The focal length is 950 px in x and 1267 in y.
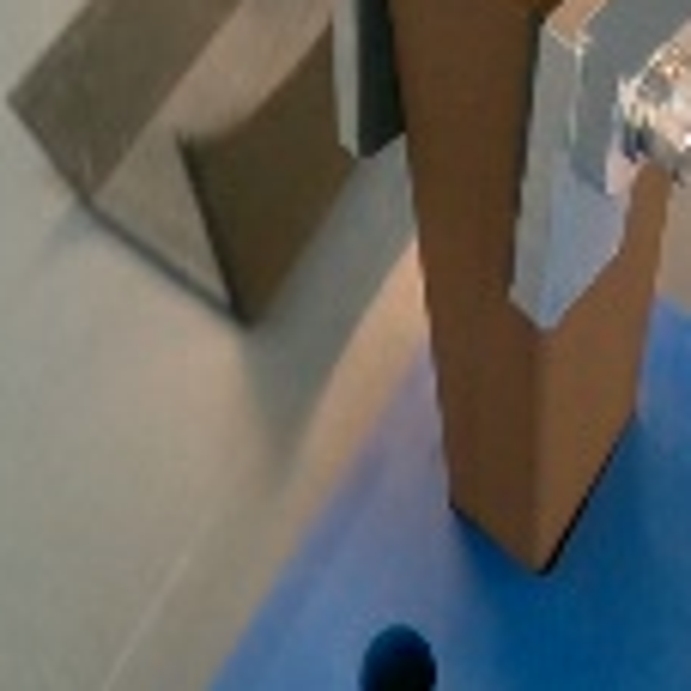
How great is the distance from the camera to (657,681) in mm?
220

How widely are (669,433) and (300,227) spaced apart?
0.15 metres

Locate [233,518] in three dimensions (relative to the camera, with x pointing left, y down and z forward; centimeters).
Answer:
(3.6, 4.2, 31.0)

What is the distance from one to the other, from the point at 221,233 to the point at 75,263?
85 mm

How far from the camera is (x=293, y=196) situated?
33.1 cm

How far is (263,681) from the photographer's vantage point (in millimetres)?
236

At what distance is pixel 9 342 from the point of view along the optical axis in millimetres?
353

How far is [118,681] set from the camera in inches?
11.56

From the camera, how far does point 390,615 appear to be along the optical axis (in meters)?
0.24

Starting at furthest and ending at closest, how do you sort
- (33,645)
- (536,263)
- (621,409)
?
(33,645)
(621,409)
(536,263)

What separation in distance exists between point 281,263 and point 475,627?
0.464 feet

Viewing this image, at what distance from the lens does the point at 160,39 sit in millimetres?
378

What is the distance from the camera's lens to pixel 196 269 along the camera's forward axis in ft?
1.14

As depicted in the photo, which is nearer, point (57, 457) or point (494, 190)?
point (494, 190)

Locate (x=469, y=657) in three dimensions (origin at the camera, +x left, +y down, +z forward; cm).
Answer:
(-3.1, 5.7, 23.0)

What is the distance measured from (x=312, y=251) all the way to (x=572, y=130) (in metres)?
0.23

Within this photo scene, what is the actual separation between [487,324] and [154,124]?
0.767 feet

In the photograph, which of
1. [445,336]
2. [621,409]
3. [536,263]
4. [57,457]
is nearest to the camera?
[536,263]

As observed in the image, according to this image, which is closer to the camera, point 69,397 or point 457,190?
point 457,190

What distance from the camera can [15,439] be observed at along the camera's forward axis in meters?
0.34

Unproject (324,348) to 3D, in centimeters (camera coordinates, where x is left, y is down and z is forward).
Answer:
(0.7, 0.1, 33.1)

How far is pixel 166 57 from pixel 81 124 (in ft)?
0.13

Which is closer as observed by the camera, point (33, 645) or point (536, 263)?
point (536, 263)
